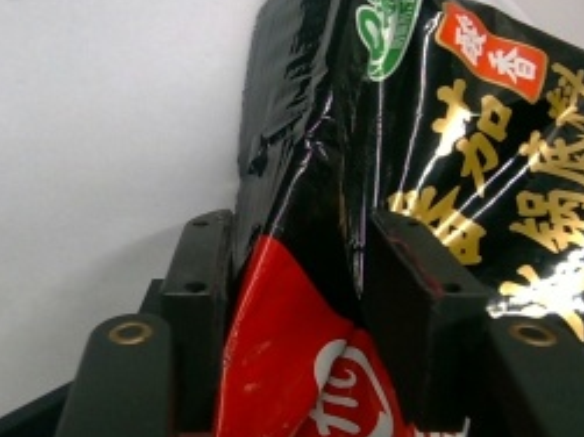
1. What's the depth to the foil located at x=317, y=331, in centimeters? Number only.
8.5
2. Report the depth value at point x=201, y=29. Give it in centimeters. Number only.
14.2
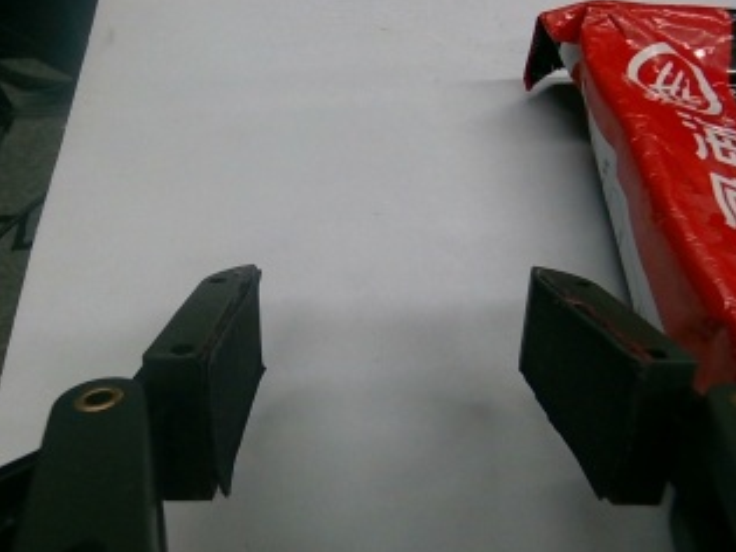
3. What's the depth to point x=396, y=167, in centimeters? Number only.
16.1
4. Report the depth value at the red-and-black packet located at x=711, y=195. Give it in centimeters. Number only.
11.3
